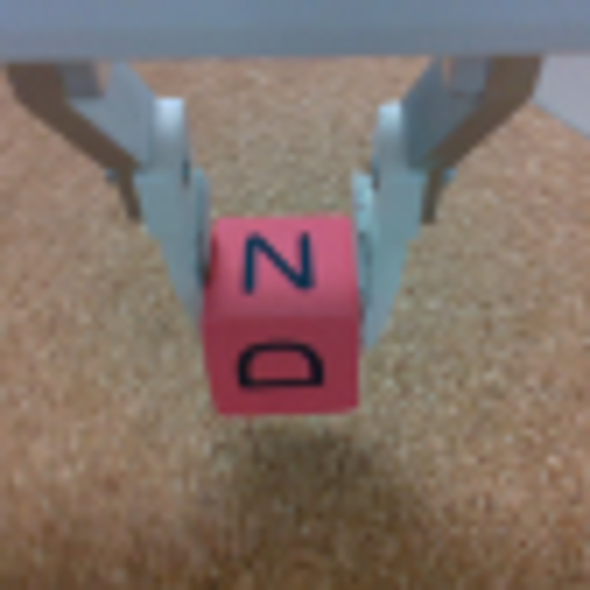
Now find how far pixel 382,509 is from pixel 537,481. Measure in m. 0.049
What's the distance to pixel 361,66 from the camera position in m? 0.387
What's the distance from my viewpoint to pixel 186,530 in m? 0.204
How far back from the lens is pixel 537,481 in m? 0.224
